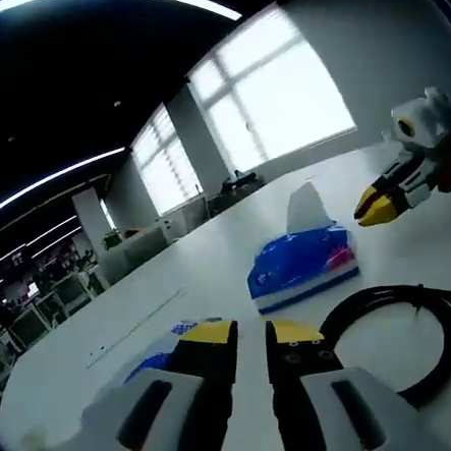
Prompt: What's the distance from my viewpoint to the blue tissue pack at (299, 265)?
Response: Measured from the camera, the blue tissue pack at (299, 265) is 25.3 cm away.

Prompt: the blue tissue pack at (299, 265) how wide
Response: Width-wise, the blue tissue pack at (299, 265) comes in at 8.3 cm.

